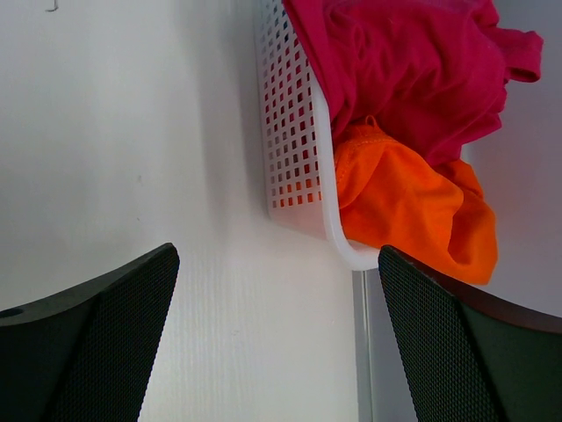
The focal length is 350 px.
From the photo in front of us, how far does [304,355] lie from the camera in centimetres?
33.4

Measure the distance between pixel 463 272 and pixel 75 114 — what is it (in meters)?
0.301

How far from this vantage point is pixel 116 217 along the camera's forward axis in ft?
0.755

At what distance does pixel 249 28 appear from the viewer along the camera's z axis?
320mm

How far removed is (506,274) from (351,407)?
221 mm

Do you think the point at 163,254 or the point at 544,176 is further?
the point at 544,176

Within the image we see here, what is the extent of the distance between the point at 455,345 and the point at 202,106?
0.831 ft

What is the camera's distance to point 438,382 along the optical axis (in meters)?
0.093

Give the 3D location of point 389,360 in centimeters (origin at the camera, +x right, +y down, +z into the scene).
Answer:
(13.4, 18.7, 42.7)

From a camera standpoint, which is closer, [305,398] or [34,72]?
[34,72]

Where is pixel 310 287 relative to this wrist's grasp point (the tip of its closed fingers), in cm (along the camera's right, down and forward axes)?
(3.1, 6.0, 19.6)

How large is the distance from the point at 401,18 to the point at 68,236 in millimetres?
260

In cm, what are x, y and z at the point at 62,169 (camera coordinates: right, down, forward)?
(-13.6, -2.6, 21.1)

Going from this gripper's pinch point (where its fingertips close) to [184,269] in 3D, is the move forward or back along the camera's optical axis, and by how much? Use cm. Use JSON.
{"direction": "forward", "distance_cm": 11.0}

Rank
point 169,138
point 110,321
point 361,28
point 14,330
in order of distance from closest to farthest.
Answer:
point 14,330
point 110,321
point 361,28
point 169,138

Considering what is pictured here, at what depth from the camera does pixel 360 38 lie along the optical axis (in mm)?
228

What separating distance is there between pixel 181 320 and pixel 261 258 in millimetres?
87

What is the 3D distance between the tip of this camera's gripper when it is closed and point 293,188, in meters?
0.118

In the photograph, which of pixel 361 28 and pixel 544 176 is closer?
pixel 361 28

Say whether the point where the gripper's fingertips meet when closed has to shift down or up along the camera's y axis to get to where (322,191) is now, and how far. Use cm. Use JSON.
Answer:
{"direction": "up", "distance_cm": 3.0}

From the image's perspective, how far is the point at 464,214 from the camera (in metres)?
0.316

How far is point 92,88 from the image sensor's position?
0.742ft

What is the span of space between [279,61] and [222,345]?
0.765 ft

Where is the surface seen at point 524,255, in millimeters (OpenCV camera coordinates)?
(252, 47, 354)

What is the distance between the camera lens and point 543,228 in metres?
0.341

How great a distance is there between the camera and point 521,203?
1.167ft

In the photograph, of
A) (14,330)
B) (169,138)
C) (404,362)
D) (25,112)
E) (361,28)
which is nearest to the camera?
(14,330)
